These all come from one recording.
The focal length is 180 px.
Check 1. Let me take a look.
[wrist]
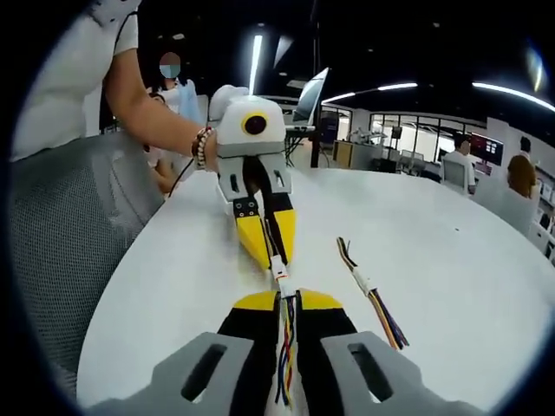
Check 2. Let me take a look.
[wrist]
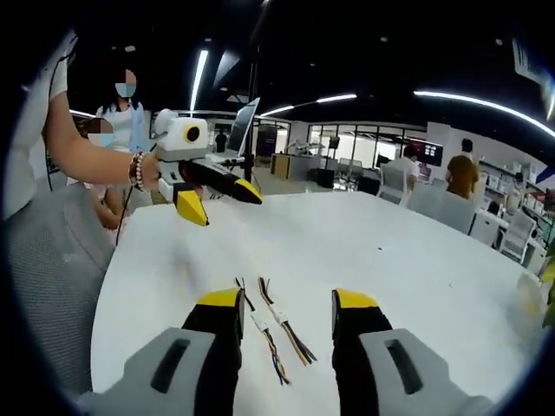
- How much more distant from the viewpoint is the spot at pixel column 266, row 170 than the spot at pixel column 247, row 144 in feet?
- ~15.9 ft
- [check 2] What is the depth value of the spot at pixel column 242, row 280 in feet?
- ~0.9 ft
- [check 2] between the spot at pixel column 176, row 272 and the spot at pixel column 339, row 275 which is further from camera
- the spot at pixel column 339, row 275
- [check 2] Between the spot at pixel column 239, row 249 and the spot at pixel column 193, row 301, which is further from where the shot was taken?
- the spot at pixel column 239, row 249
